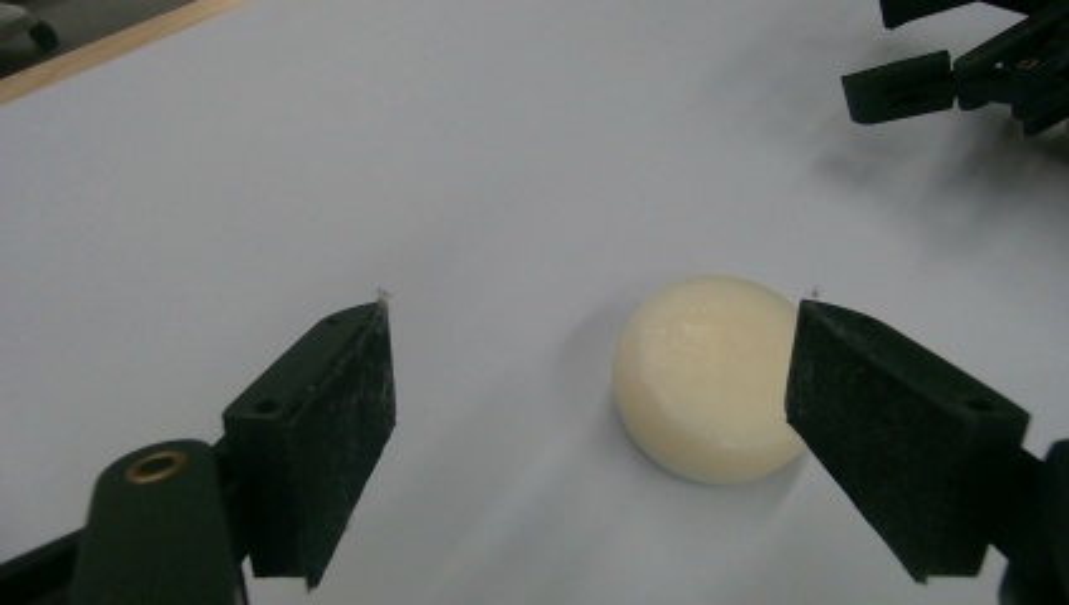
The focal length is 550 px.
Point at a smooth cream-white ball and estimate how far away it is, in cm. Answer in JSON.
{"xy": [702, 349], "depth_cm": 16.8}
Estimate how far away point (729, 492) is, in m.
0.176
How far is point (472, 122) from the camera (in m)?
0.285
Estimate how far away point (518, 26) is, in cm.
33.6
